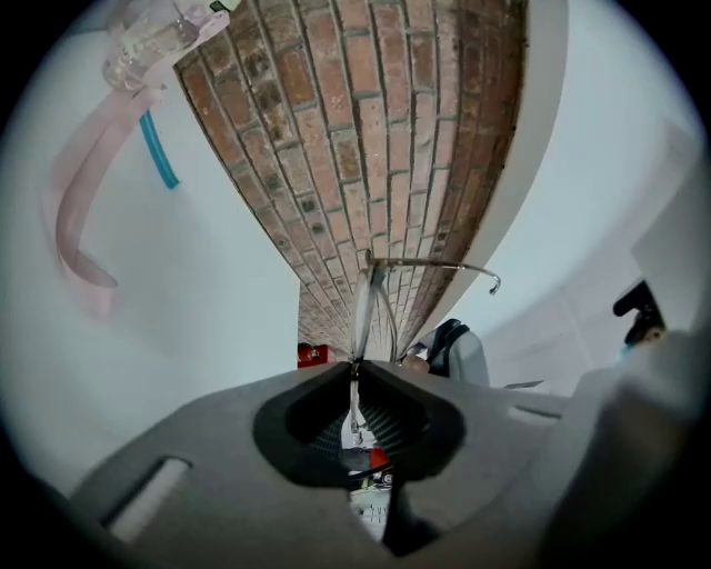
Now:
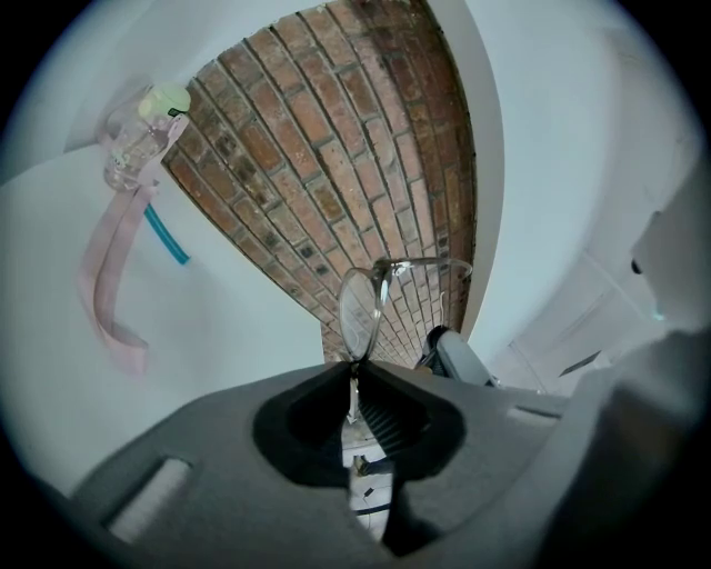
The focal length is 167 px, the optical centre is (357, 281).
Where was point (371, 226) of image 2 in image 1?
[382, 198]
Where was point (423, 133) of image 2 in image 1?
[467, 128]
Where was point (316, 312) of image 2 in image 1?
[298, 271]
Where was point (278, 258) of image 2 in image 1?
[275, 204]
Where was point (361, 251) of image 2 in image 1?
[364, 221]
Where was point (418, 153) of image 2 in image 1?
[454, 144]
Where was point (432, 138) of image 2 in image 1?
[473, 135]
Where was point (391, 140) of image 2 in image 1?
[434, 121]
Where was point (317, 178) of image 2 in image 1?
[345, 130]
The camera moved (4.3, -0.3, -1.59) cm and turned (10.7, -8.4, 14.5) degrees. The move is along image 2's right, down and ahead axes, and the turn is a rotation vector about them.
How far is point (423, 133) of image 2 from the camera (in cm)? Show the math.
Same point in image 1: (467, 128)
Lens distortion: too large to triangulate
Estimated depth ≈ 32.1 cm
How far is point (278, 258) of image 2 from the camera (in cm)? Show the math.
Same point in image 1: (275, 204)
Lens distortion: too large to triangulate
Estimated depth ≈ 44.8 cm
